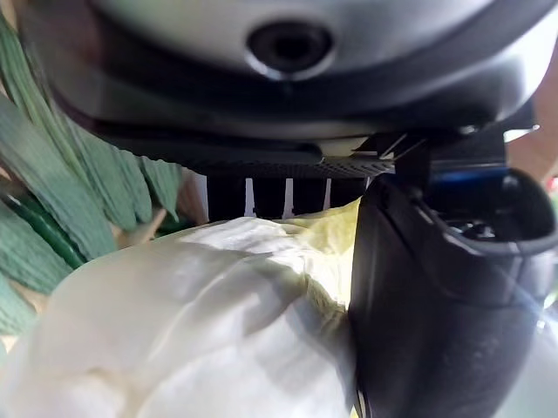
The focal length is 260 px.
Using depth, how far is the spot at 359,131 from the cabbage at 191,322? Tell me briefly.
0.062 metres or so.
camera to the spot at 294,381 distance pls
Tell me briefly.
0.066 metres, roughly.
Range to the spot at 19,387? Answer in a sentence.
Its depth is about 0.059 metres.
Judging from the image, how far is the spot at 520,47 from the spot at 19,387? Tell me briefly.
Looks like 0.116 metres.
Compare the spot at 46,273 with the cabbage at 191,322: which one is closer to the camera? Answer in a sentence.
The cabbage at 191,322 is nearer the lens.
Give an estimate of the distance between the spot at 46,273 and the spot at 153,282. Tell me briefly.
Straight line: 0.326 metres.
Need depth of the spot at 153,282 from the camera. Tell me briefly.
Depth: 0.079 metres.
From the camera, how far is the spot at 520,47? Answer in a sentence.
It's 0.035 metres away.
